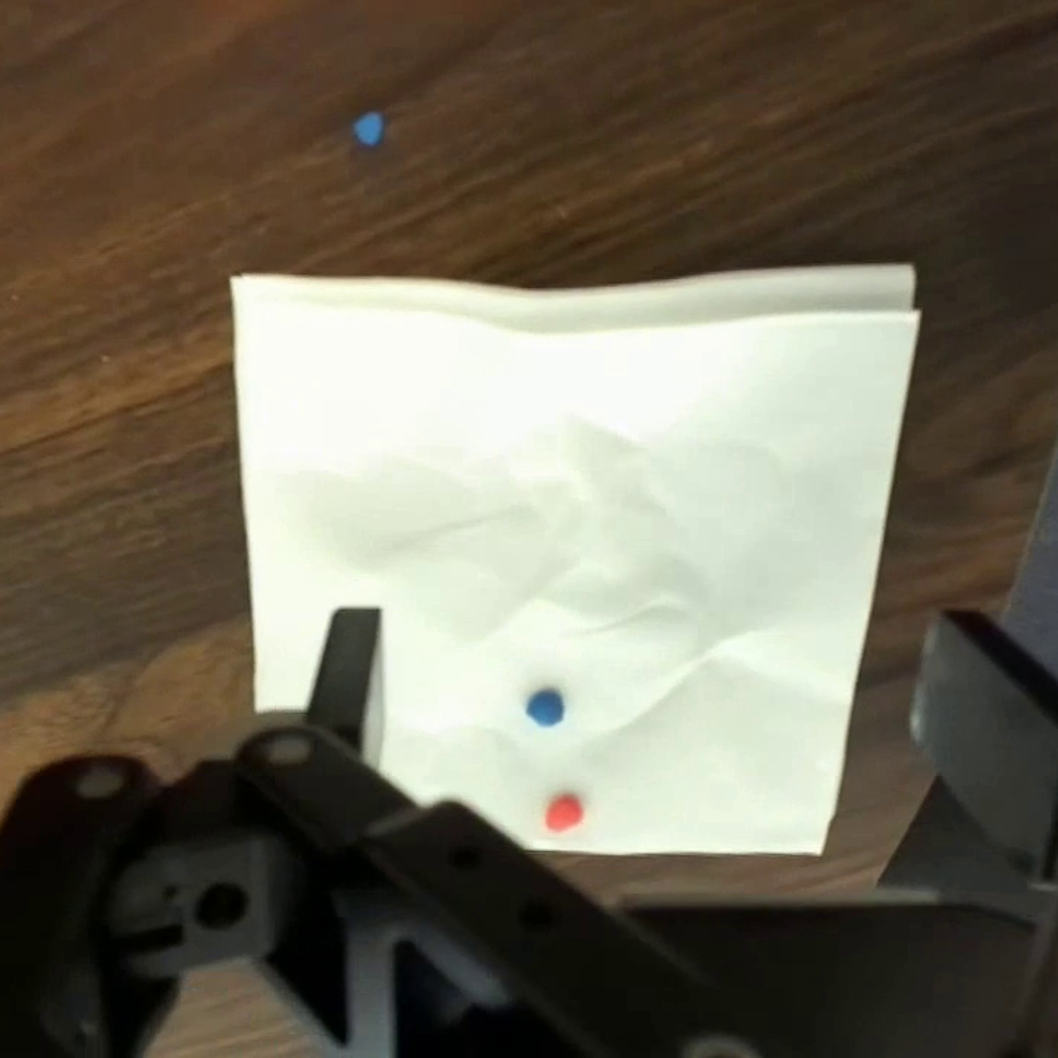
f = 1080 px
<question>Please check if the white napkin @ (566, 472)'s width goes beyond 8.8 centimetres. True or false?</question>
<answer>true</answer>
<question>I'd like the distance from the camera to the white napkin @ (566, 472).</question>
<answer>8.0 inches</answer>
